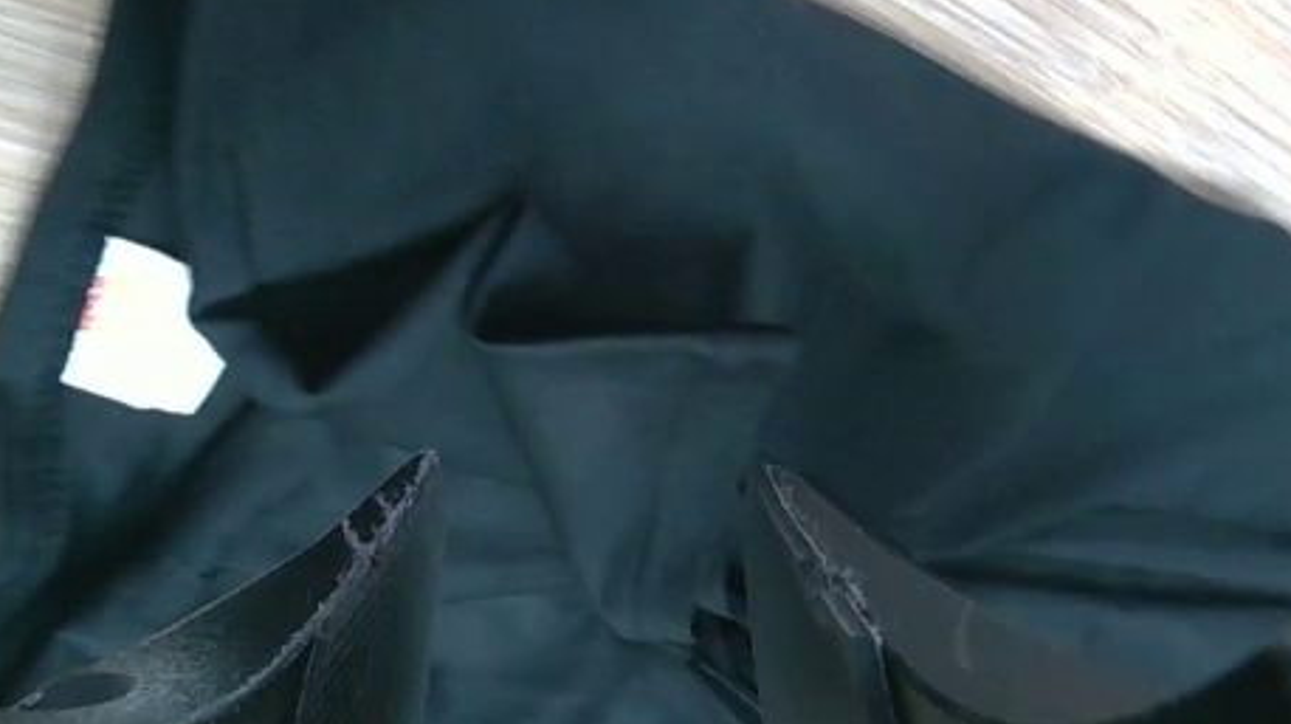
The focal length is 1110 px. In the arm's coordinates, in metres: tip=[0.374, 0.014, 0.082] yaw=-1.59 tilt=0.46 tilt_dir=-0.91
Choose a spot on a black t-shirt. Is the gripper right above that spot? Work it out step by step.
Black t-shirt: at (539, 195)
Where the gripper would land: (480, 259)
Offset right in the image ≈ 0.013 m
Offset up in the image ≈ 0.008 m
Image right, in the arm's axes = (cos(yaw), sin(yaw)) = (cos(-1.59), sin(-1.59)) = (-0.019, -1.000)
Image up, in the arm's axes = (-sin(yaw), cos(yaw)) = (1.000, -0.019)
Move = offset right × image right + offset up × image up = 0.013 × (-0.019, -1.000) + 0.008 × (1.000, -0.019) = (0.008, -0.013) m
Goal = tip + move = (0.374, 0.014) + (0.008, -0.013) = (0.382, 0.001) m
Length of the move = √(0.008² + (-0.013)²) = 0.015 m
Lined up (within 0.02 m)? 0.015 < 0.02, so yes
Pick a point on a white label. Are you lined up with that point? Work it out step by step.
White label: at (136, 356)
Where the gripper would land: (480, 259)
Offset right in the image ≈ -0.060 m
Offset up in the image ≈ -0.011 m
Image right, in the arm's axes = (cos(yaw), sin(yaw)) = (cos(-1.59), sin(-1.59)) = (-0.019, -1.000)
Image up, in the arm's axes = (-sin(yaw), cos(yaw)) = (1.000, -0.019)
Move = offset right × image right + offset up × image up = -0.060 × (-0.019, -1.000) + (-0.011) × (1.000, -0.019) = (-0.010, 0.060) m
Goal = tip + move = (0.374, 0.014) + (-0.010, 0.060) = (0.364, 0.074) m
Length of the move = √((-0.010)² + 0.060²) = 0.061 m
Lined up (within 0.02 m)? 0.061 ≥ 0.02, so no
